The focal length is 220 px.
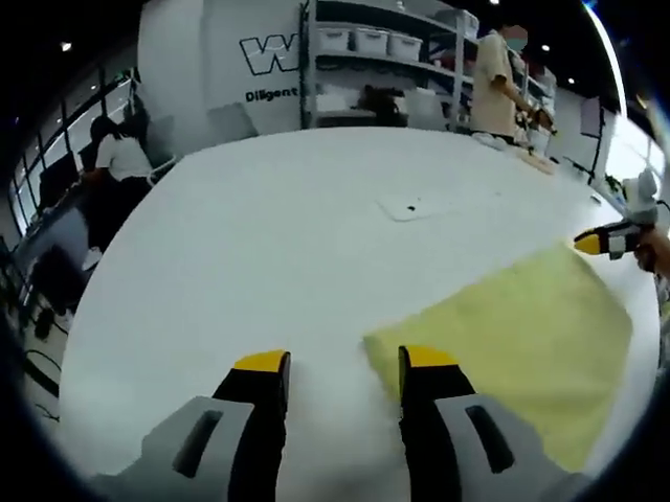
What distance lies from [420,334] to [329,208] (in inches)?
7.29

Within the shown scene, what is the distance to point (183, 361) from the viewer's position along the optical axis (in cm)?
11.9

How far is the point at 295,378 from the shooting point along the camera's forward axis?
12.2 cm

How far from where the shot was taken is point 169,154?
1.132 metres

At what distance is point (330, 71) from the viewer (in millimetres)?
1749

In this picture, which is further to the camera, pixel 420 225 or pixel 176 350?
pixel 420 225

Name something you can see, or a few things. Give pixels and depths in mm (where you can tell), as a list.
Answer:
- pale yellow garment (513, 345): 121 mm
- person (500, 78)
- small white sheet (412, 206): 279 mm
- white table (271, 240): 225 mm

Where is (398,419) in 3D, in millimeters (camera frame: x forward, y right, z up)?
(99, 34, -99)

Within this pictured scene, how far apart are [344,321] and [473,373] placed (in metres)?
0.101

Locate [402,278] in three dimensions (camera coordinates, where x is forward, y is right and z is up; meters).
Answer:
(0.185, 0.054, -0.024)

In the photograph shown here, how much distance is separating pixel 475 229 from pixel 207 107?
7.490 ft

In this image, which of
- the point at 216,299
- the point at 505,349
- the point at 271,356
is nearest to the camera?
the point at 271,356

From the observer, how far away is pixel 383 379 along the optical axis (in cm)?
12.0

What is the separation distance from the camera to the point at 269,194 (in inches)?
12.05

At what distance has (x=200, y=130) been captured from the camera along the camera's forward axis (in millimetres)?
1155

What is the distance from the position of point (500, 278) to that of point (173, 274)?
332 mm

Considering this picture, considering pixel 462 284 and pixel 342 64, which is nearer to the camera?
pixel 462 284

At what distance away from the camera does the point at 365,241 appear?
0.224m
